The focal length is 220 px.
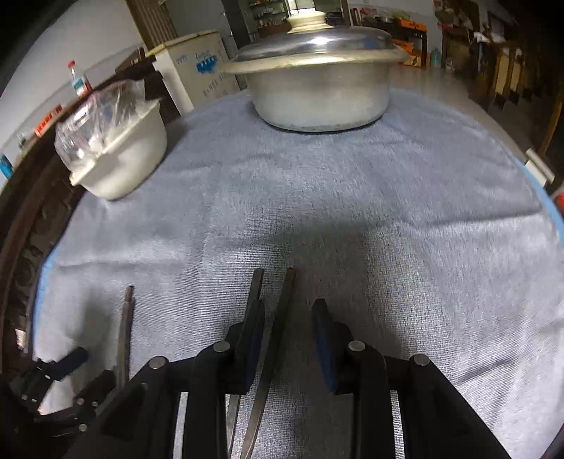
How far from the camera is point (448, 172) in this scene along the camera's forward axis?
6.20 inches

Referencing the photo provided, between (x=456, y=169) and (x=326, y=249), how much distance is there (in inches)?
6.60

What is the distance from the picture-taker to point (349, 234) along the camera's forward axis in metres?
0.146

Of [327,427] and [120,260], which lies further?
[120,260]

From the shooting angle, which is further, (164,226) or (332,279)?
(164,226)

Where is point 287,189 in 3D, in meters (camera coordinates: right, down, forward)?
(0.001, -0.051, 0.179)

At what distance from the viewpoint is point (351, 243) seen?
142mm

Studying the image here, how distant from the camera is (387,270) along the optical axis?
0.128m

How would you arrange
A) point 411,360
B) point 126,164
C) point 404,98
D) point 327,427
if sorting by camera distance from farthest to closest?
point 404,98, point 126,164, point 327,427, point 411,360

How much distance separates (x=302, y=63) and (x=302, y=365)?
0.219 meters

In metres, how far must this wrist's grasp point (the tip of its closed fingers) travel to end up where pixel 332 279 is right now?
0.033

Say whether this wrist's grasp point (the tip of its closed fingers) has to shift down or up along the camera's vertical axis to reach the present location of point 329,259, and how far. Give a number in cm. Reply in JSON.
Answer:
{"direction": "up", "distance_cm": 2.9}

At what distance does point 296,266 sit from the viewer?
14.2 cm

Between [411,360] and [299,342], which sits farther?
[299,342]

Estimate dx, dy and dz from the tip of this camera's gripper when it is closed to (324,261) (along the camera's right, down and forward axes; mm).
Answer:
(24, -28, 10)

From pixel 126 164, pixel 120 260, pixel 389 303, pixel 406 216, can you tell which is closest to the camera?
pixel 389 303

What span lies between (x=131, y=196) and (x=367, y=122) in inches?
12.44

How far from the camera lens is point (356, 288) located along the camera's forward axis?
126 mm

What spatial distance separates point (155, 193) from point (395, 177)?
0.260 meters

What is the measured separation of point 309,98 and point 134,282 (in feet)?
0.787

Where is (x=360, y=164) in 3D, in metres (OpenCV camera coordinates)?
(0.068, -0.077, 0.179)

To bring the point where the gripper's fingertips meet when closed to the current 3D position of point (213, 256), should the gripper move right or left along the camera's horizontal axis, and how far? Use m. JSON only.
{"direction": "left", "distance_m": 0.057}

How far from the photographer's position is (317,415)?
3.69 inches

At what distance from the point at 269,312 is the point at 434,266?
0.114 metres

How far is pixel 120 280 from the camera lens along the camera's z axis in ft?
0.554

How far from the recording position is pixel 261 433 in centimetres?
9.2

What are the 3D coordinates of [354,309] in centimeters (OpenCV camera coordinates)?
(4.0, 3.6, 12.1)
